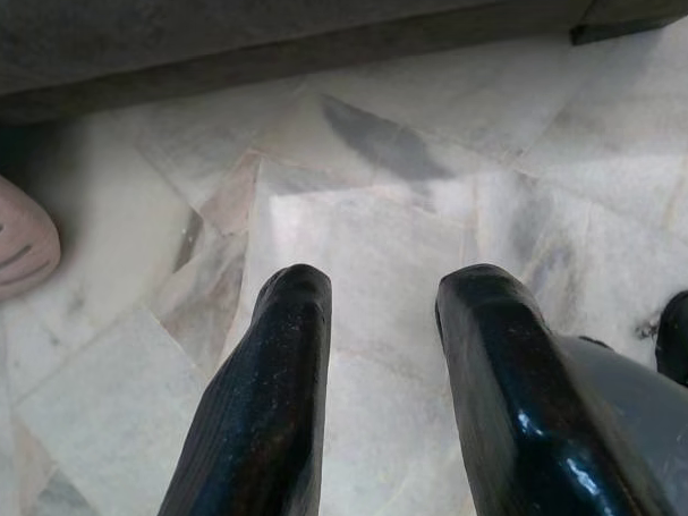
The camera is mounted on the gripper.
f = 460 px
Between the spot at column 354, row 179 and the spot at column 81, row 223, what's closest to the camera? spot at column 354, row 179
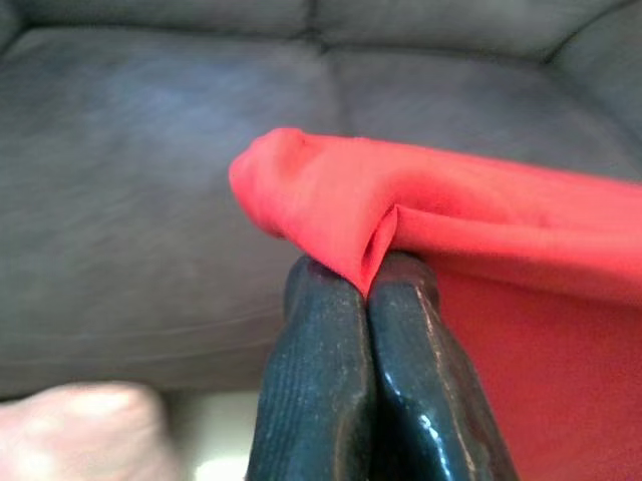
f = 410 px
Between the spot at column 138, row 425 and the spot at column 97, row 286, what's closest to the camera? spot at column 97, row 286
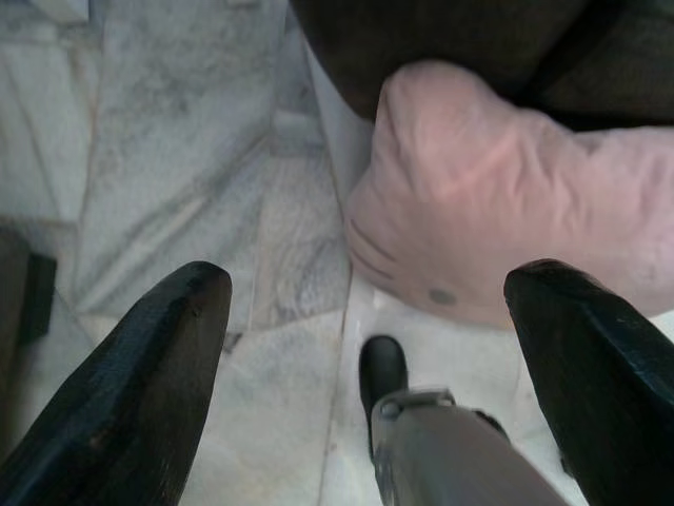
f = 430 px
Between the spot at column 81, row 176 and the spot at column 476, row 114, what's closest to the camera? spot at column 476, row 114
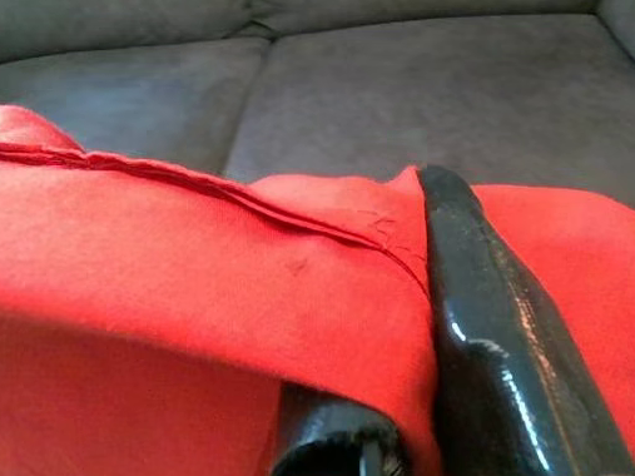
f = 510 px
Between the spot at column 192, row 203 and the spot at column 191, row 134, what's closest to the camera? spot at column 192, row 203
